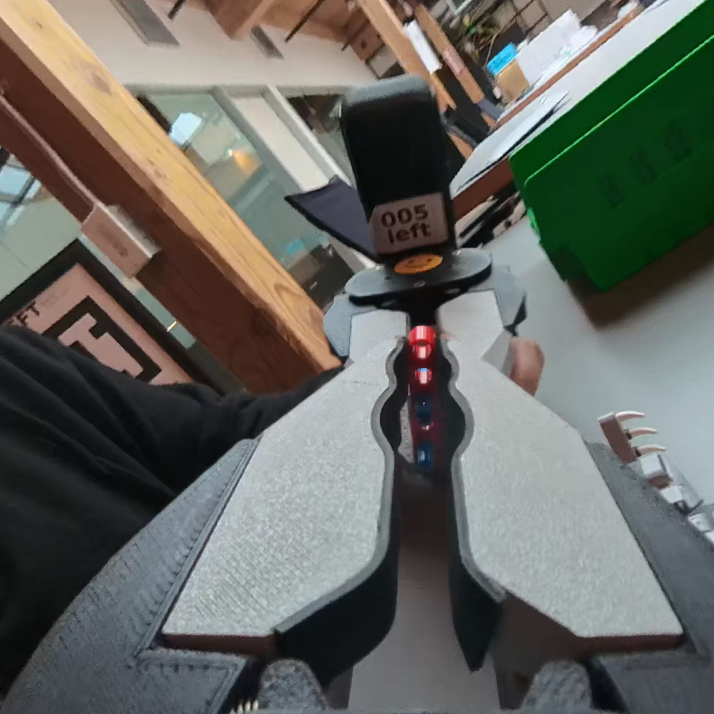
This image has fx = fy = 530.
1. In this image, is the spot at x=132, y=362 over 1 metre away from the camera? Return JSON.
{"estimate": false}
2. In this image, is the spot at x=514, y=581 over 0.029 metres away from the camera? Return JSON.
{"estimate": true}
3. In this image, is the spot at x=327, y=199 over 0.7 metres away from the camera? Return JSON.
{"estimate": true}
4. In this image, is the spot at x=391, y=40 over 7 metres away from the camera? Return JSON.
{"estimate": false}
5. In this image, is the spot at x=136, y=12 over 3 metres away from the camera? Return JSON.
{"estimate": true}
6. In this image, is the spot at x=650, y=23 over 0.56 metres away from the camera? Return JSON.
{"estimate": true}
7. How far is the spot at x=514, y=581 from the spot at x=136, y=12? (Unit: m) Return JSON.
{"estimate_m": 5.084}
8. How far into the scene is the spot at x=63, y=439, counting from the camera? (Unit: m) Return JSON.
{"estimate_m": 0.384}
